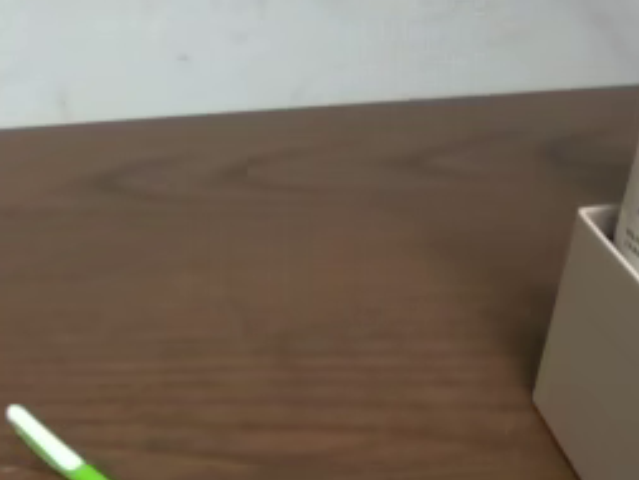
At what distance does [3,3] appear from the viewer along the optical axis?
53.8cm

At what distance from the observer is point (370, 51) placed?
0.612 metres

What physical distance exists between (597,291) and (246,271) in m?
0.194

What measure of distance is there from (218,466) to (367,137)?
1.035 ft

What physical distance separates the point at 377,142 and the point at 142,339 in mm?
256

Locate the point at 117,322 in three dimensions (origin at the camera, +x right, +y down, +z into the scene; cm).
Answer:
(-10.0, 4.1, 39.5)

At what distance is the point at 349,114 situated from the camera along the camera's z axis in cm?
61.6

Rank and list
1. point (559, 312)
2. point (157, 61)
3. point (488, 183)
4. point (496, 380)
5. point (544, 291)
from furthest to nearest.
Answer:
1. point (157, 61)
2. point (488, 183)
3. point (544, 291)
4. point (496, 380)
5. point (559, 312)

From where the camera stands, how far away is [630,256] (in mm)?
284

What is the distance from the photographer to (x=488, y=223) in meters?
0.489

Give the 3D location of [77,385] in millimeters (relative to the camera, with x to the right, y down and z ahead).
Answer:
(-109, 65, 355)

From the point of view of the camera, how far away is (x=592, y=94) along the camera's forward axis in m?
0.654

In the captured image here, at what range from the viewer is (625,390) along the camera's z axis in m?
0.287

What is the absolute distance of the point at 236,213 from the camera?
19.26 inches

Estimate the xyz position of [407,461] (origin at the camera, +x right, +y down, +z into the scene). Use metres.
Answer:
(0.033, 0.087, 0.329)

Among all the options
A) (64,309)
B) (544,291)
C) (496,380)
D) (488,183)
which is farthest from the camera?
(488,183)

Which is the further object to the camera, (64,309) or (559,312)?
(64,309)

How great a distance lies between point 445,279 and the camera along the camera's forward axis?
0.439 metres

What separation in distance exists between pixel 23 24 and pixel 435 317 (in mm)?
348

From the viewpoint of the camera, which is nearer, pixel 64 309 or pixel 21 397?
pixel 21 397

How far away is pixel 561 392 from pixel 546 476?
0.105 feet

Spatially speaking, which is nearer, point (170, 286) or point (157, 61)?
point (170, 286)

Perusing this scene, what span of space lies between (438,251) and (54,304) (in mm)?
208
